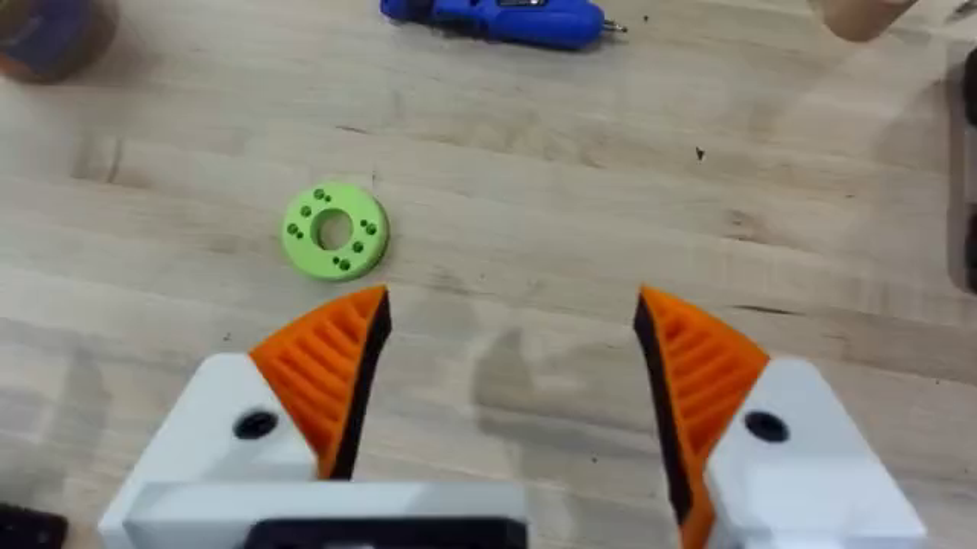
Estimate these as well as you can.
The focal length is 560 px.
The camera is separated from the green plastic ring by 48.3 centimeters.
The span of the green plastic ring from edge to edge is 9.1 centimeters.
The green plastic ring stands 1.9 centimeters high.
